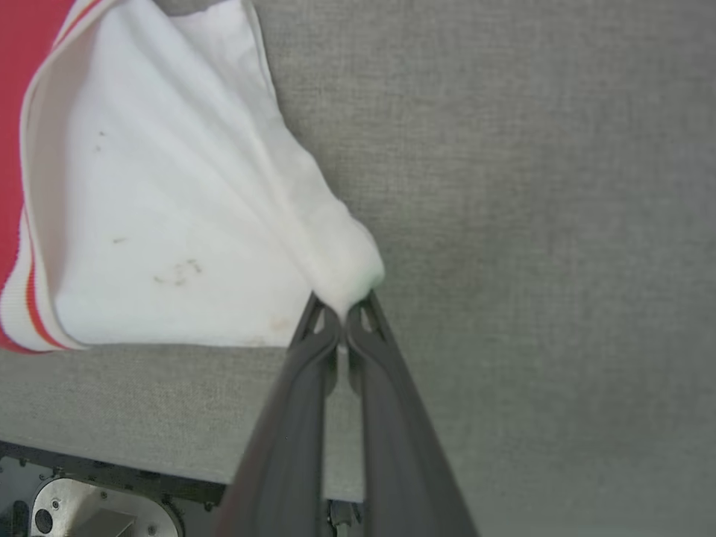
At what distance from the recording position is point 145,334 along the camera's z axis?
0.132 metres

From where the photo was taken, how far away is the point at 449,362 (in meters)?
0.143

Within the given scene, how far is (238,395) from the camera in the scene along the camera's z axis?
149 mm

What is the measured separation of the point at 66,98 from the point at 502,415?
0.679ft

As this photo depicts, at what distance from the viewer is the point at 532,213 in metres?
0.137

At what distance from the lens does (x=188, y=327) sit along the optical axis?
13.1 cm

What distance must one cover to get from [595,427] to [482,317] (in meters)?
0.062

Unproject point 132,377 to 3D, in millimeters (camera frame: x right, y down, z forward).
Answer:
(-98, 47, 150)

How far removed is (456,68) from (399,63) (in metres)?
0.021

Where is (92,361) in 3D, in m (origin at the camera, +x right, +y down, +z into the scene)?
(-0.116, 0.041, 0.150)

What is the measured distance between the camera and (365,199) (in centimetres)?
13.8

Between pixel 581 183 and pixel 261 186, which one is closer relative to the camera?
pixel 261 186

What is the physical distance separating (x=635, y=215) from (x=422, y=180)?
79 millimetres

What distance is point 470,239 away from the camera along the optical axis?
0.138 m

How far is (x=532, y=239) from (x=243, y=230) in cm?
10.5

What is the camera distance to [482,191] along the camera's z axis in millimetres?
137

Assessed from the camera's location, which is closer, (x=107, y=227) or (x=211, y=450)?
(x=107, y=227)

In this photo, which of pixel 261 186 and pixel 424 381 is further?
pixel 424 381

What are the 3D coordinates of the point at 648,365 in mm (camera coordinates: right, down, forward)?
(110, 37, 140)

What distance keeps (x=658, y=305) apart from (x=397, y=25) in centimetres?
14.3

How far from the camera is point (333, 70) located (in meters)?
0.136
